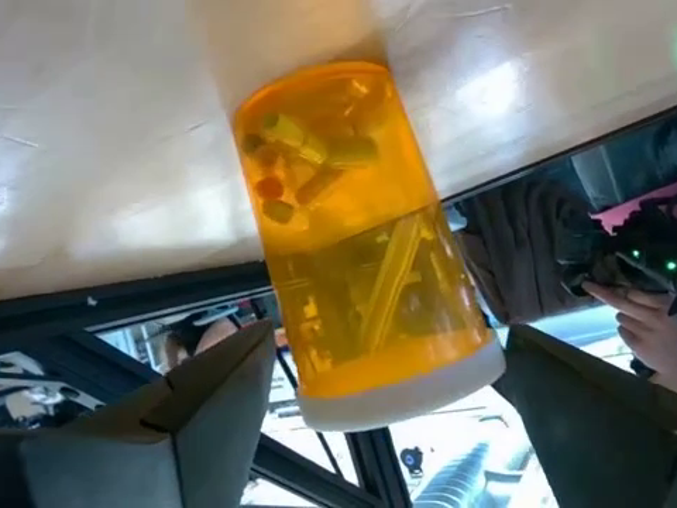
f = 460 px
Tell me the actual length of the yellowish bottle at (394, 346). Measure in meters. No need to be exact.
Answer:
Probably 0.07 m.
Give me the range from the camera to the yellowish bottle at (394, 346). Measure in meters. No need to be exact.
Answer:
The camera is 0.08 m from the yellowish bottle at (394, 346).
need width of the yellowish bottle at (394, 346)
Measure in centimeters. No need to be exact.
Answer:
I'd estimate 4 cm.
